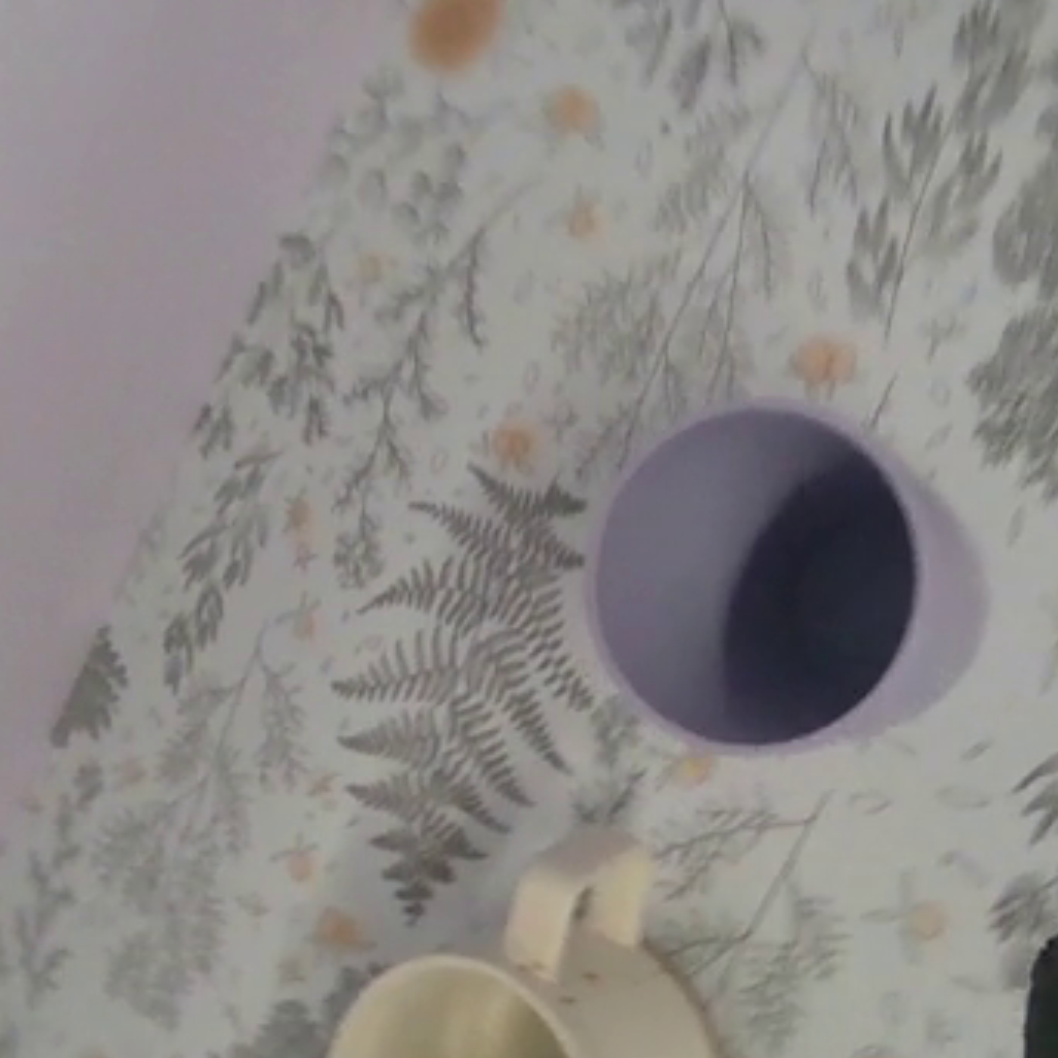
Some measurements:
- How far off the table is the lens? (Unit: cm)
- Approximately 38.4 cm
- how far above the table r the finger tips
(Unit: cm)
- Approximately 30.4 cm
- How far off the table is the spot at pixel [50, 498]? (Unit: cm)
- Approximately 5.2 cm
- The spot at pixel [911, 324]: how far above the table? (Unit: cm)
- Approximately 0.0 cm
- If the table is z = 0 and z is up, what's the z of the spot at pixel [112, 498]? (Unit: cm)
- Approximately 2.3 cm
